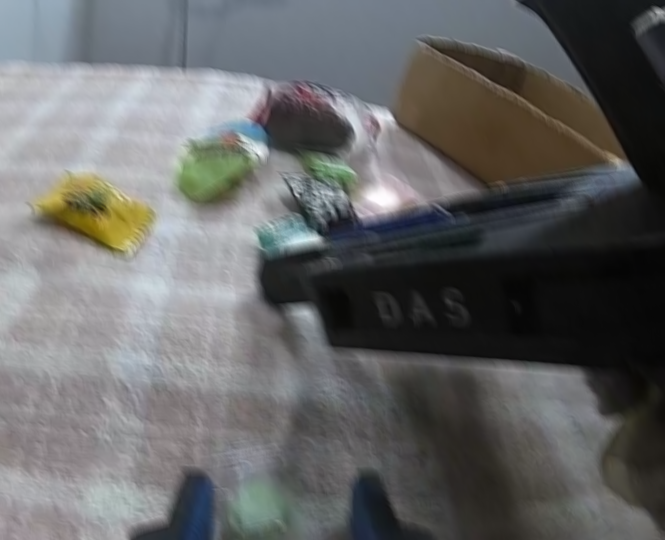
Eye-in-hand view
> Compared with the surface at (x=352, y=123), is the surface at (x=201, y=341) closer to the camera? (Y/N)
Y
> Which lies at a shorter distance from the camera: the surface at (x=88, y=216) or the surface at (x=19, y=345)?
the surface at (x=19, y=345)
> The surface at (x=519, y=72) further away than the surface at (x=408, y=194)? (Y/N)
Y
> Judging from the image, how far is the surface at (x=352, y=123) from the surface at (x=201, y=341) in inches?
around 6.5 inches
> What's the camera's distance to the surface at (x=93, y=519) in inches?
around 3.8 inches
